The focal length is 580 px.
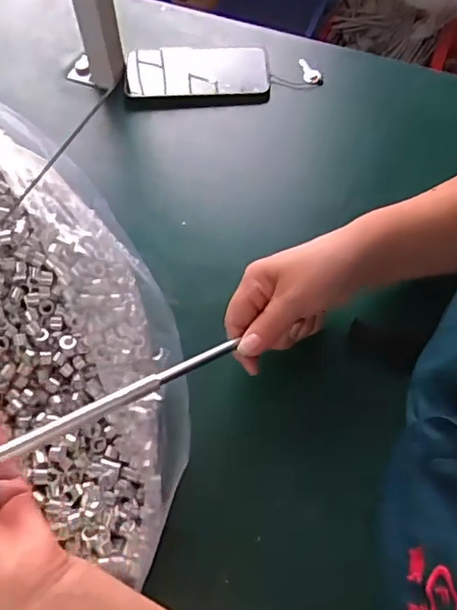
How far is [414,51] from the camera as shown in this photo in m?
1.50

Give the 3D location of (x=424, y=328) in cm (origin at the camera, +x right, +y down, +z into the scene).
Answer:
(17.9, 2.2, 53.2)

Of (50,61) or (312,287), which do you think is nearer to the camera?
(312,287)

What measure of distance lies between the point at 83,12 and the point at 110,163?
0.489 ft

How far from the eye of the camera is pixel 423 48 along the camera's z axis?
1510mm

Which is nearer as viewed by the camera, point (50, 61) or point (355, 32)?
point (50, 61)

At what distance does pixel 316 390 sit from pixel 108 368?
209 mm

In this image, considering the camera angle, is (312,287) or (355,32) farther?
(355,32)

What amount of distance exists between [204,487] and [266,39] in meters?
0.49

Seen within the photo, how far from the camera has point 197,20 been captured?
68.5 centimetres

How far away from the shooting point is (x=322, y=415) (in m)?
0.56

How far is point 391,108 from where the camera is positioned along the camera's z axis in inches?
24.35

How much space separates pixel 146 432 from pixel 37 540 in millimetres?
119

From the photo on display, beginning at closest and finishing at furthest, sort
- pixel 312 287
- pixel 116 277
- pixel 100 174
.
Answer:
pixel 312 287
pixel 116 277
pixel 100 174

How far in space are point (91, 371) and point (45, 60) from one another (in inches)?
16.57

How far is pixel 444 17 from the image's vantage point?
1.47 meters

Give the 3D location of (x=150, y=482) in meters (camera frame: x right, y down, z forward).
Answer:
(-0.057, 0.128, 0.421)

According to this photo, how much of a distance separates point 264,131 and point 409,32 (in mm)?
1093

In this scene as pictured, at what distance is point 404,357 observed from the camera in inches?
21.10

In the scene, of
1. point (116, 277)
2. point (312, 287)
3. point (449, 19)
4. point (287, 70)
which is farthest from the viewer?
point (449, 19)

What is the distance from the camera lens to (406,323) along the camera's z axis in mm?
533

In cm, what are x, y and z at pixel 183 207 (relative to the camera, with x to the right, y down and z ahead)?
(-4.5, -9.7, 57.0)

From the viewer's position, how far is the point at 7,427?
43.7 cm
